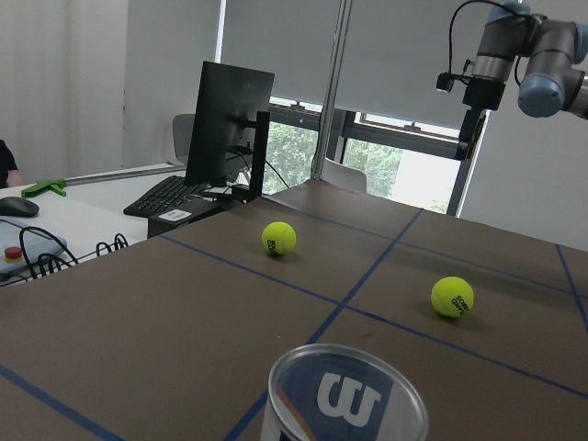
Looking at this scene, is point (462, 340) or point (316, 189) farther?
point (316, 189)

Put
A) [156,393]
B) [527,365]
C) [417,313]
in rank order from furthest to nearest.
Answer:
[417,313]
[527,365]
[156,393]

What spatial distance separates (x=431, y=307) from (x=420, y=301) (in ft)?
0.070

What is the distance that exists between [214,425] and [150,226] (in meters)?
0.698

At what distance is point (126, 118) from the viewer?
2356mm

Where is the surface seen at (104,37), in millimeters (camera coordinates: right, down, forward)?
(-1002, -977, 2245)

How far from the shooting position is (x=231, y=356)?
54.3cm

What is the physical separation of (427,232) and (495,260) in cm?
18.6

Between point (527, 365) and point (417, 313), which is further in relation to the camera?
point (417, 313)

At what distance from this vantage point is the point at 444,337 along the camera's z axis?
670 mm

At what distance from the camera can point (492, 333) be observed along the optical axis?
2.322 ft

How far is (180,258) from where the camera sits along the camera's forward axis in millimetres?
777

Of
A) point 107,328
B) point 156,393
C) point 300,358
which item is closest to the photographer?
point 300,358

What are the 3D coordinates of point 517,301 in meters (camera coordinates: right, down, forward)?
(0.442, 0.157, 0.841)

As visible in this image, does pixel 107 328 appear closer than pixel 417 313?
Yes

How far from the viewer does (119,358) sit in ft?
1.659

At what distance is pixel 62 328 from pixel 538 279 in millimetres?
954

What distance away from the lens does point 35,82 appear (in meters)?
2.373

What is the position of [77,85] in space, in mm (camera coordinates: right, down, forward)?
(-1210, -762, 2378)

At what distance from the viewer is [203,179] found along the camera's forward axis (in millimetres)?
1178

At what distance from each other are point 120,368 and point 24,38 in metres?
2.509

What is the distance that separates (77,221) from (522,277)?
110.3 centimetres

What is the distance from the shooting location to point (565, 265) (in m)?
1.092
